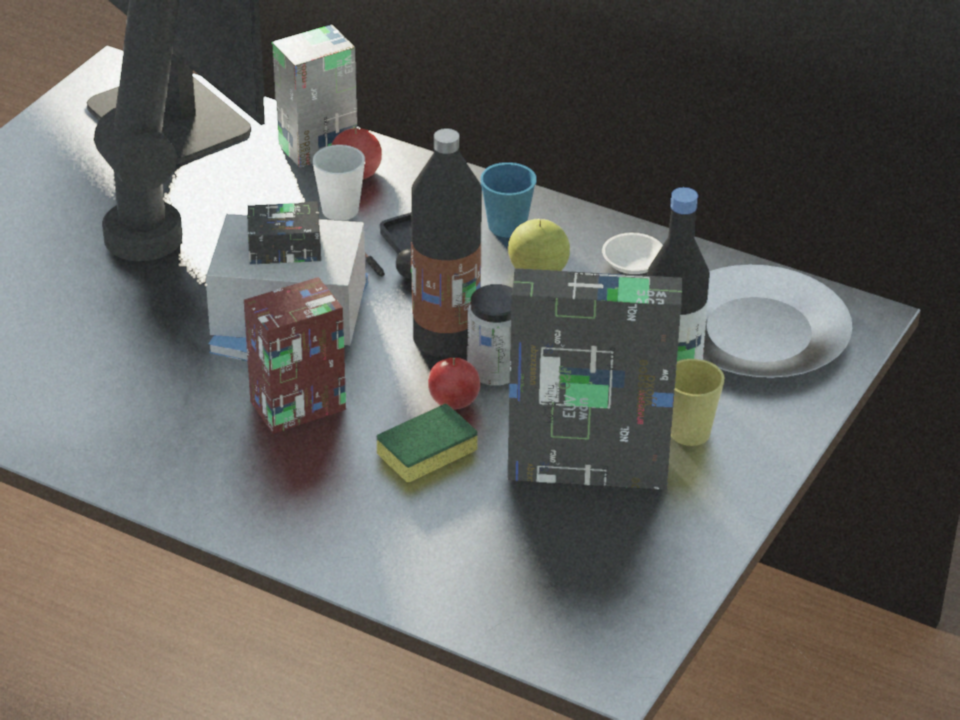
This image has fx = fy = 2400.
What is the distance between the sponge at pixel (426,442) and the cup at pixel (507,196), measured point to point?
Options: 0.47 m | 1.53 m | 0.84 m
0.47 m
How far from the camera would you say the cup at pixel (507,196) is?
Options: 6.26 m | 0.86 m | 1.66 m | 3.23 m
3.23 m
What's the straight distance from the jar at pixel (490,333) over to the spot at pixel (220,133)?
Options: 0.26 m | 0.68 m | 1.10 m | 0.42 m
0.68 m
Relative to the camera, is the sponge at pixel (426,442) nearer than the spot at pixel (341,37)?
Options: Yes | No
Yes
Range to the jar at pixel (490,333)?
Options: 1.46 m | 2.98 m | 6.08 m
2.98 m
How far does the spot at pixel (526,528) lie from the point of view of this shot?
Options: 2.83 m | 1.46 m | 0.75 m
2.83 m
